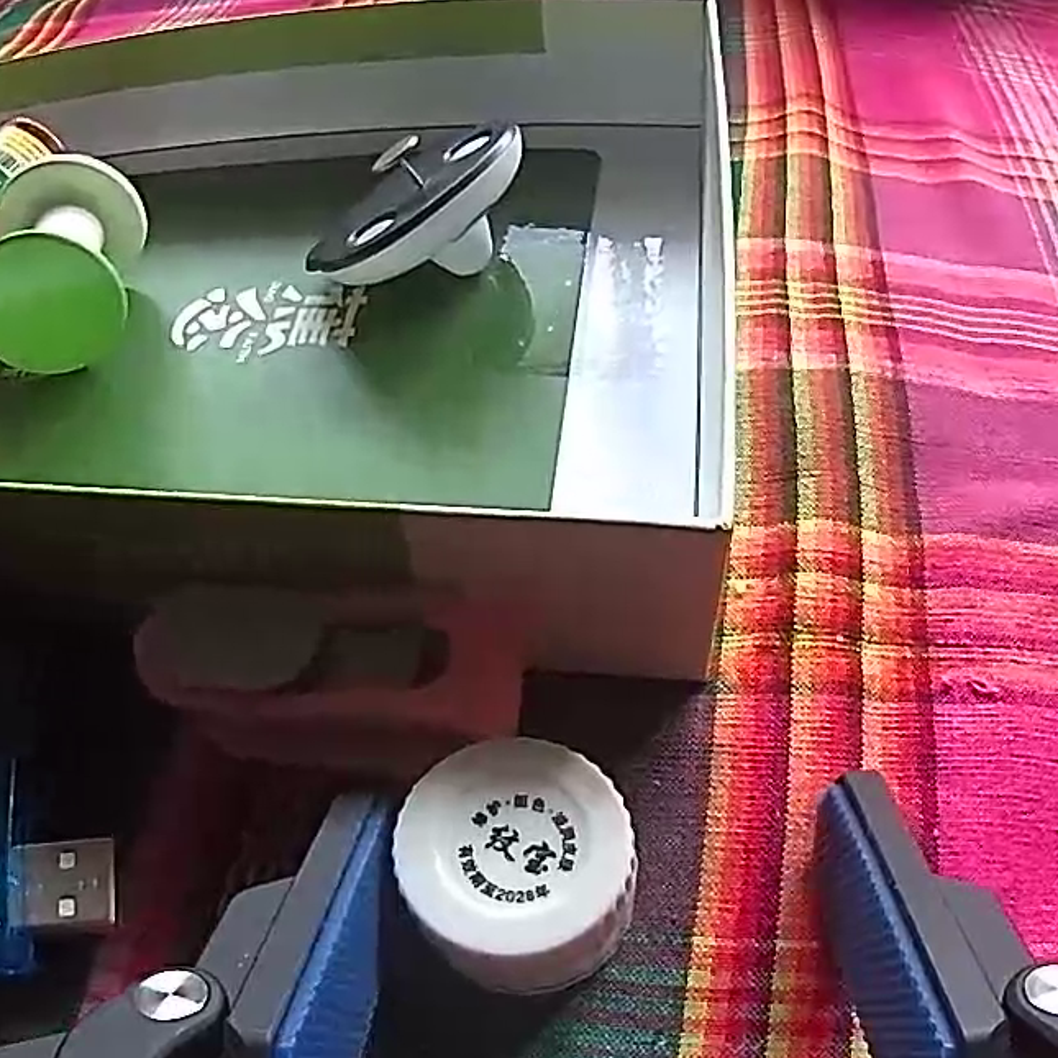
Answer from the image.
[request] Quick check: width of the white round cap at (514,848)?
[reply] 2.7 centimeters
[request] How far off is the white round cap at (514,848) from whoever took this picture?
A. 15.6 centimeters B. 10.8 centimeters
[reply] B
